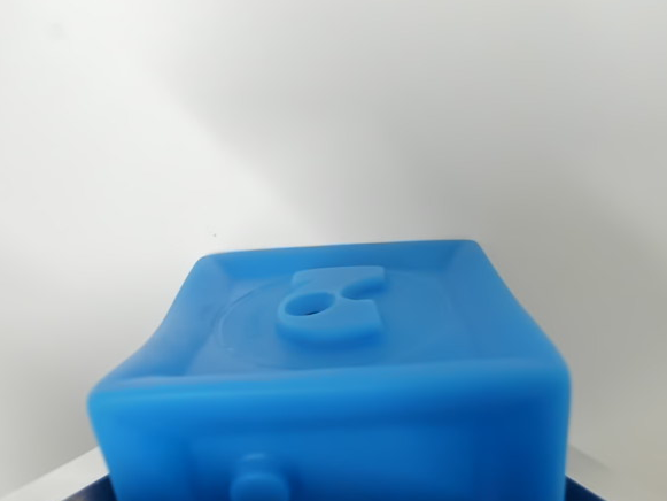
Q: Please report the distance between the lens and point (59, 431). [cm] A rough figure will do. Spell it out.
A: thirteen centimetres
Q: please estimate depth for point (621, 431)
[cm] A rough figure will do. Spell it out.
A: twelve centimetres
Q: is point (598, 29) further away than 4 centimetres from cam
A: yes
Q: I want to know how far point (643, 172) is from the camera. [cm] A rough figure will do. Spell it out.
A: eleven centimetres
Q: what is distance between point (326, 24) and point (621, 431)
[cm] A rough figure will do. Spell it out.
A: ten centimetres
